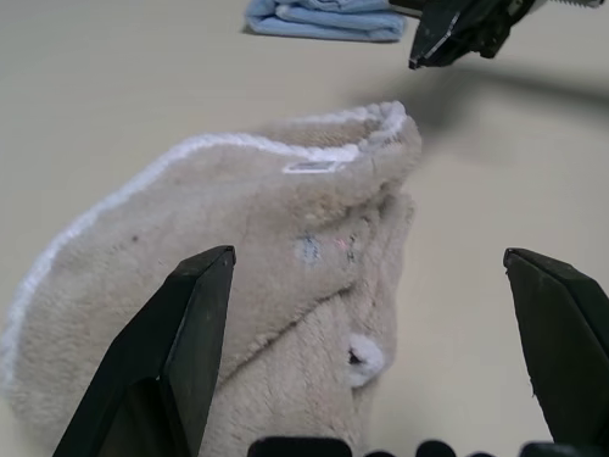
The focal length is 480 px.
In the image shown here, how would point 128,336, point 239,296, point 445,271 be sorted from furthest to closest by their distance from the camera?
1. point 445,271
2. point 239,296
3. point 128,336

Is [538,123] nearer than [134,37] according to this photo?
Yes

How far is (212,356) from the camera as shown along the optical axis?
0.10 m

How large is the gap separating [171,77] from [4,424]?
1.050 ft

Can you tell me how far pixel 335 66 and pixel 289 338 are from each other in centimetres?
32.3

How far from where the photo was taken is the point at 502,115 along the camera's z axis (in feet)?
1.21

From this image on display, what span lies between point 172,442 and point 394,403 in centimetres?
14.5

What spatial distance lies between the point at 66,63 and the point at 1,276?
28.1 cm

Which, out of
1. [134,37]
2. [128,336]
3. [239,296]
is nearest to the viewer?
[128,336]

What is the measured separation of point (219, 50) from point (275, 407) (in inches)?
15.62

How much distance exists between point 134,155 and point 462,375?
0.26 m

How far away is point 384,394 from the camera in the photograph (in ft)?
0.68

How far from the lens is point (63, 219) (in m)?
0.30

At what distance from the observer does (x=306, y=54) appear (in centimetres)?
46.5

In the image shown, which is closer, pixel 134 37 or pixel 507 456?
pixel 507 456

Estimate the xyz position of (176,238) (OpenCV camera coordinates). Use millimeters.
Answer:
(-49, 4, 186)

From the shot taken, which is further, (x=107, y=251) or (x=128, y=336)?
(x=107, y=251)

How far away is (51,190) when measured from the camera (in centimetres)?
32.3

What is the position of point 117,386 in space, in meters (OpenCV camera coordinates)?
(-0.027, 0.023, 0.071)

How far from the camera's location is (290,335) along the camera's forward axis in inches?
7.34

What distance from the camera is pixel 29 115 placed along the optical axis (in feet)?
1.31

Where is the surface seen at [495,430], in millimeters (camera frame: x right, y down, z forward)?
(78, 83, 195)

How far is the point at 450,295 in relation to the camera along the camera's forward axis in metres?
0.24
